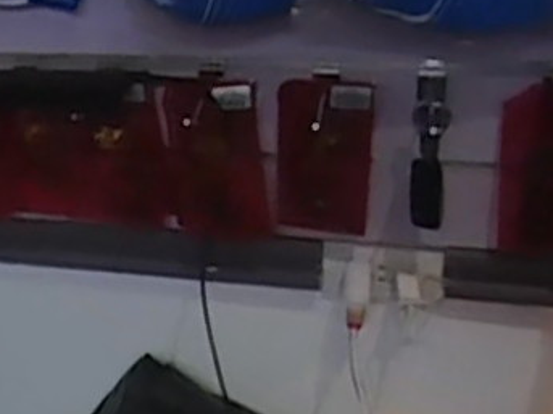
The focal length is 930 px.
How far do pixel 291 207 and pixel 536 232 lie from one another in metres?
0.228

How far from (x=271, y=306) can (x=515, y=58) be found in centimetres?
37.7

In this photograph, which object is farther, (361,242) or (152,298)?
(152,298)

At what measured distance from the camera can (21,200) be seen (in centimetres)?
99.2

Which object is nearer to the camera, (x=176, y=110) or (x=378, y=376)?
(x=176, y=110)

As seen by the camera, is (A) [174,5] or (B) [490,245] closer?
(A) [174,5]

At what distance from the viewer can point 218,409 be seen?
1048 mm

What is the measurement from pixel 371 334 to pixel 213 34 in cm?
38.9

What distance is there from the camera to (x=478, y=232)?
3.010ft

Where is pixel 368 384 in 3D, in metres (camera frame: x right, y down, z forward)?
(0.101, 0.198, 1.081)

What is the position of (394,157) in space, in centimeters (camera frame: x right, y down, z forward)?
(11.2, -4.9, 91.3)

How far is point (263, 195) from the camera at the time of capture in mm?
932

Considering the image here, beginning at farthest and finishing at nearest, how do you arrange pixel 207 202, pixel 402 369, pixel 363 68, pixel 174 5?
pixel 402 369, pixel 207 202, pixel 363 68, pixel 174 5

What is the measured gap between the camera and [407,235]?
3.106ft

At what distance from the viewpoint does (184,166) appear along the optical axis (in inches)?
36.70

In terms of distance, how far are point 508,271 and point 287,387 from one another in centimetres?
30.6

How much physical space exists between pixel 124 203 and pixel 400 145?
0.290 meters

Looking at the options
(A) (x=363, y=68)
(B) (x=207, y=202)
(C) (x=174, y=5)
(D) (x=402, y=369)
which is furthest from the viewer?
(D) (x=402, y=369)

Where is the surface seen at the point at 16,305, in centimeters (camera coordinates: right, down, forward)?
(-32.3, 12.4, 113.7)

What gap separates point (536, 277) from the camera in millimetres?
937

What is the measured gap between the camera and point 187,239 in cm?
98.7

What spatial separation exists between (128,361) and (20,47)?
0.428m

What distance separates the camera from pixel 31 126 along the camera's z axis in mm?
937
